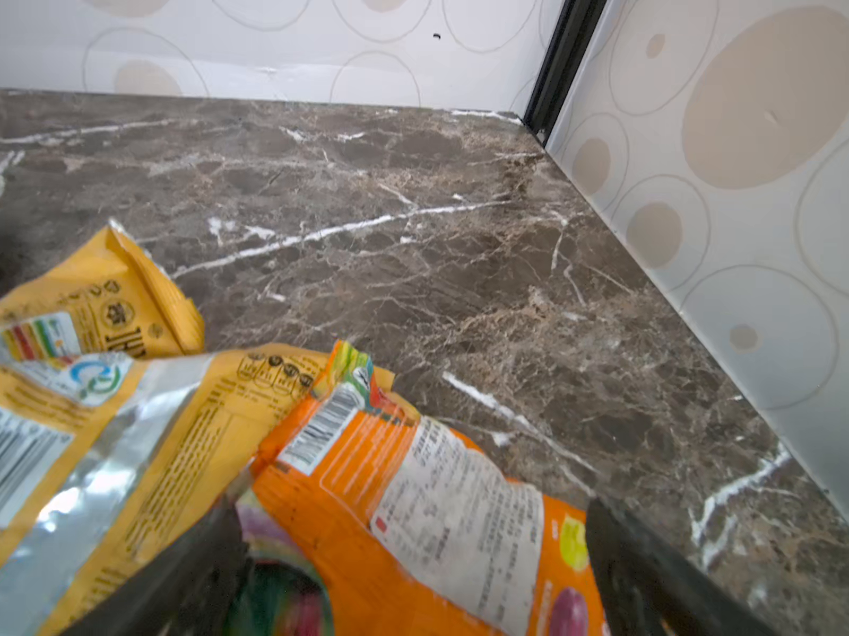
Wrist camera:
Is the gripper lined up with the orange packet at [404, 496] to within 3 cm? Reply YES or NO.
YES

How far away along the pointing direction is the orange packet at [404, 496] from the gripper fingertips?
0.016 m

